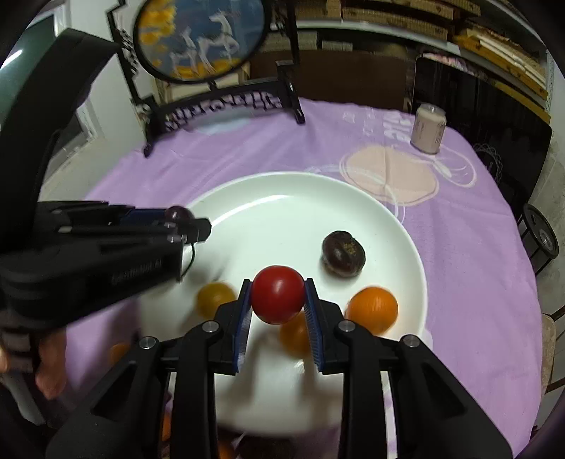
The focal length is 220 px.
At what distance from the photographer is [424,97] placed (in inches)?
27.12

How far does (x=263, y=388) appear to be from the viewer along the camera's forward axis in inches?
5.27

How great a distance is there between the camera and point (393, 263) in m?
0.180

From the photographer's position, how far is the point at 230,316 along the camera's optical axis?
8.4 cm

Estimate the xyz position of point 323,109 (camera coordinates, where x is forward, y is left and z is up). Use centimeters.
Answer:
(48.2, -11.1, 30.7)

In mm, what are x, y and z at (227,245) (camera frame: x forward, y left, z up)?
(225, 56, -16)

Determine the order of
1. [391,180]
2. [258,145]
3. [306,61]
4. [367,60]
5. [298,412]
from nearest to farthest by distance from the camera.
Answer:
1. [298,412]
2. [391,180]
3. [258,145]
4. [367,60]
5. [306,61]

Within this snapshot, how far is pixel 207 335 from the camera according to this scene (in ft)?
0.226

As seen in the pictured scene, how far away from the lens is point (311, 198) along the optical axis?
24.5 cm

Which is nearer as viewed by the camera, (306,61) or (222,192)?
(222,192)

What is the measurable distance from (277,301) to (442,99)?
111.4 cm

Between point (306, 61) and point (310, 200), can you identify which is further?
point (306, 61)

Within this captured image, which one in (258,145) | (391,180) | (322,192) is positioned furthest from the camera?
(258,145)

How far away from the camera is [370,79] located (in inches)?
31.22

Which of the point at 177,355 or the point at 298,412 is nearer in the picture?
the point at 177,355

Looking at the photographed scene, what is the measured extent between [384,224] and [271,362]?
16.4 cm

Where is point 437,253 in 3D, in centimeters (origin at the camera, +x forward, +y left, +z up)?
(19.4, -17.4, -2.5)

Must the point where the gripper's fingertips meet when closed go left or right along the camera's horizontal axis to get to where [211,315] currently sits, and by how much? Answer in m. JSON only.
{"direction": "left", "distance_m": 0.053}

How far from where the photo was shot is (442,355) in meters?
0.127

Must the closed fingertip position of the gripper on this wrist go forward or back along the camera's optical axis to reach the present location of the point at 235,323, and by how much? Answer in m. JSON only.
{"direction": "back", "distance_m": 0.049}

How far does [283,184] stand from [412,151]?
279 mm

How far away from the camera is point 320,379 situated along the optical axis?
0.442 feet

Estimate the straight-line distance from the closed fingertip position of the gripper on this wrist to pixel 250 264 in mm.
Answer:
86

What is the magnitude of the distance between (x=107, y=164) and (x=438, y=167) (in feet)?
4.999

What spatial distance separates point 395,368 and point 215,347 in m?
0.066

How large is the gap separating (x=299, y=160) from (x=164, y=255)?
0.290 meters

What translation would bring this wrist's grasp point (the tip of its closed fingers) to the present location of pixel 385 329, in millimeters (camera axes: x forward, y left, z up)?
(4, -76, -36)
